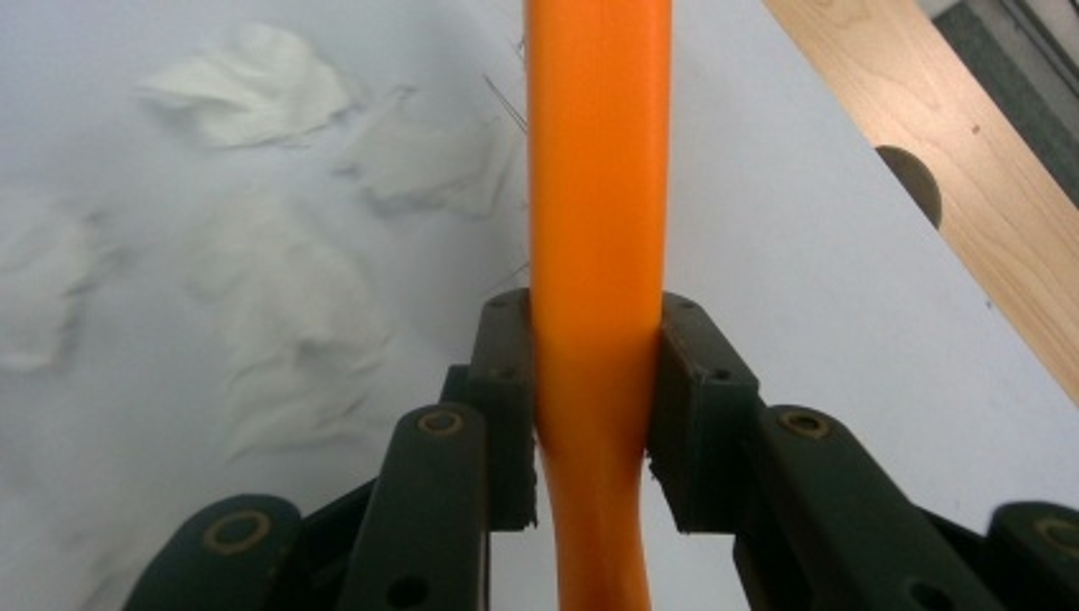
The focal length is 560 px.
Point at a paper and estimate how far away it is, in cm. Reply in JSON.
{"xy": [260, 92], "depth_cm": 16.7}
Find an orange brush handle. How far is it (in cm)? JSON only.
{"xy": [596, 39], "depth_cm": 8.0}
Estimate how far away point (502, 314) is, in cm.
10.0
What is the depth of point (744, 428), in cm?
7.6
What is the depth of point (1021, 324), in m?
0.257
